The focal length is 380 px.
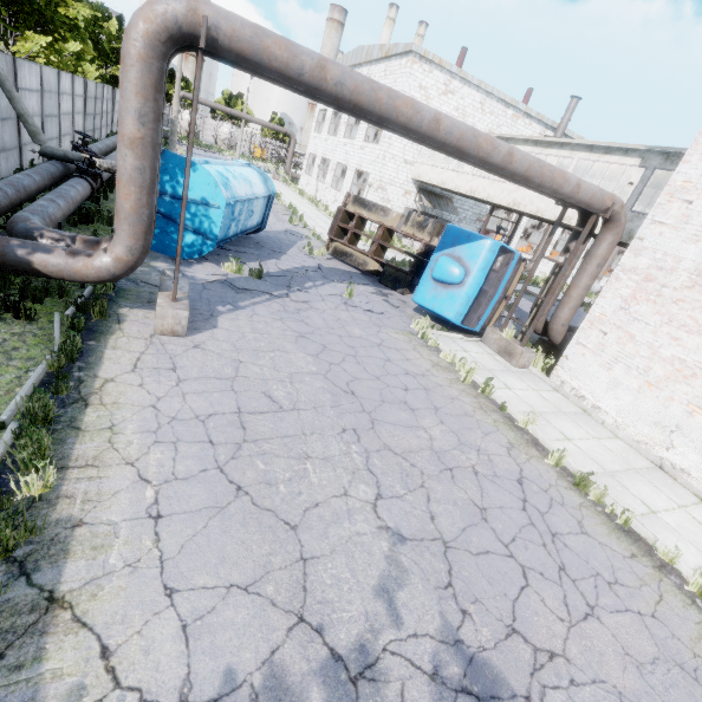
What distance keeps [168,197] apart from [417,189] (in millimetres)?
20943

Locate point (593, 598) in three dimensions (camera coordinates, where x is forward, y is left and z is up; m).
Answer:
(4.93, -3.18, -3.24)

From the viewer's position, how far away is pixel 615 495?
7192 millimetres

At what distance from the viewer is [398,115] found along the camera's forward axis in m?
7.00

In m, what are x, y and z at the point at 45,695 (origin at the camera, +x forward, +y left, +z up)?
(2.75, 2.20, -2.48)

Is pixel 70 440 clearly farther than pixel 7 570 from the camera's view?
Yes

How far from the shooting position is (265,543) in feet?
14.0

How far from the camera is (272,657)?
11.0 ft

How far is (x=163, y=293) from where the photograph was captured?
7642 millimetres

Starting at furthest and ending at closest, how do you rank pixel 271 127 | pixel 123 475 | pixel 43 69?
pixel 271 127
pixel 43 69
pixel 123 475

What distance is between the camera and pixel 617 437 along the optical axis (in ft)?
31.3

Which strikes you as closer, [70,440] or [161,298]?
[70,440]

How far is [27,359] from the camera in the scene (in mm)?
5703

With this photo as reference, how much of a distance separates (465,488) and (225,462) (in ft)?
12.2

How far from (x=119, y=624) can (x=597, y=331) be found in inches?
462

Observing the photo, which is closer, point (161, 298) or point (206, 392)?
point (206, 392)

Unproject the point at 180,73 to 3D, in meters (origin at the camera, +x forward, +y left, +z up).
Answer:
(27.46, 12.37, 20.09)

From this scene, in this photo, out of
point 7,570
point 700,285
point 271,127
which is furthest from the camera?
point 271,127

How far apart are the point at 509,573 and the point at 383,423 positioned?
9.83 ft

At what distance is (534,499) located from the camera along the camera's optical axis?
6.37m

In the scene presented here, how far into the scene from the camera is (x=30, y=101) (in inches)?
575

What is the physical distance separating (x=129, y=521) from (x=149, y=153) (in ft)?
17.7

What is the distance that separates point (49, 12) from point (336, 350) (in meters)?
25.1
